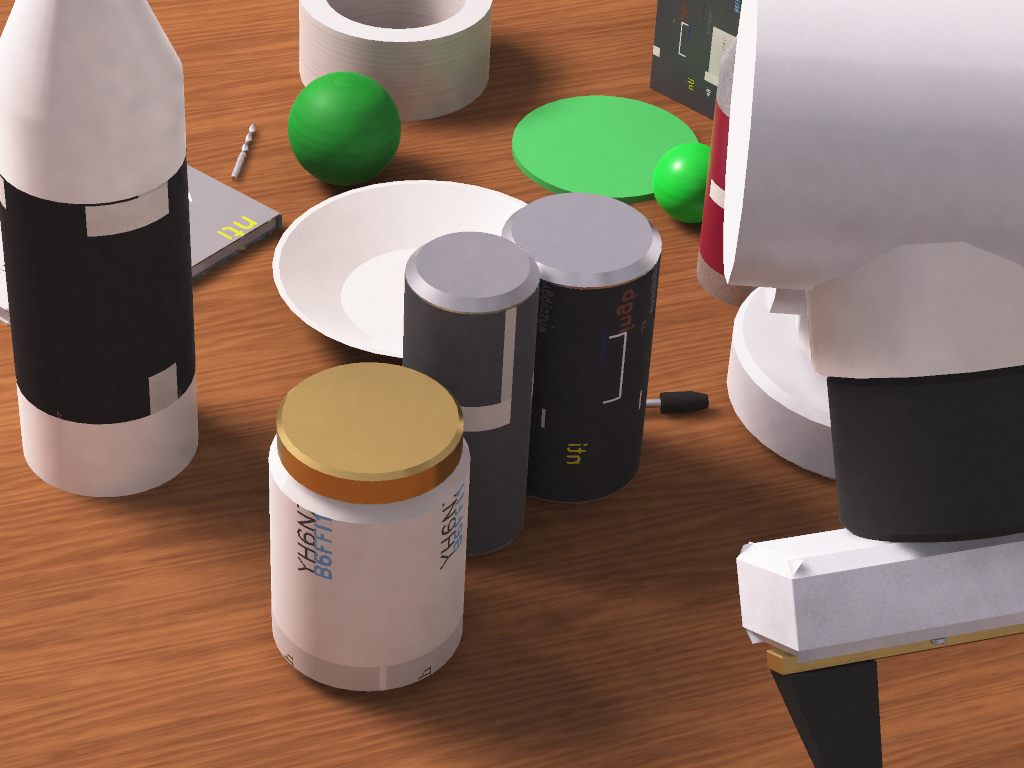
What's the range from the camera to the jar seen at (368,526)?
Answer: 90.4 centimeters
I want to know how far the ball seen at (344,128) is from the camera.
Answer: 120.6 centimeters
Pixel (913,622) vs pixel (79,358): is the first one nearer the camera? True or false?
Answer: True
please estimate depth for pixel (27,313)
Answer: 100.0 centimeters
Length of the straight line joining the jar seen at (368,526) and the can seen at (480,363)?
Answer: 9.2 centimeters
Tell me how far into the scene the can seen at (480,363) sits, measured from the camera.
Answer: 96.1 centimeters
